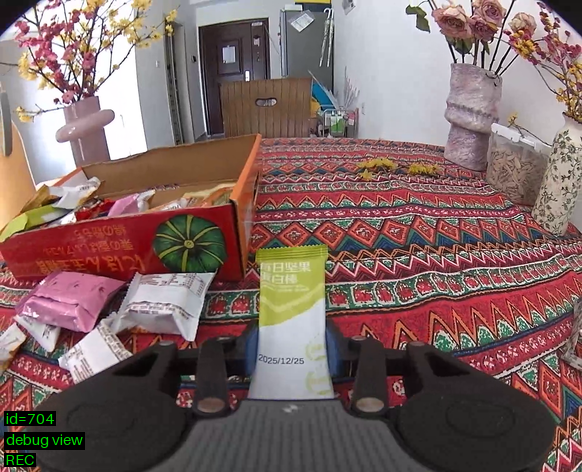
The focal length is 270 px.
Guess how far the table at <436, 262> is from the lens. 8.9 inches
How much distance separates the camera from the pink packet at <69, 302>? 5.9 inches
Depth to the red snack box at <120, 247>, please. 7.3 inches
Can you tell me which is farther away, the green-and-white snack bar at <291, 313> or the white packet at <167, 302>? The white packet
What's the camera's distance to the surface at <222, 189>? 12.1 inches
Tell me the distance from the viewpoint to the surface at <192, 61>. 122.4 inches
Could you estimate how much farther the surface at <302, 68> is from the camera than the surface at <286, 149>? 72.2 inches
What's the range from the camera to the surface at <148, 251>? 7.4 inches
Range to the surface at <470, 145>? 17.7 inches
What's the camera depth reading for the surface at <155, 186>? 15.0 inches
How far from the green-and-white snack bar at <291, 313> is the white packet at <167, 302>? 3.3 inches
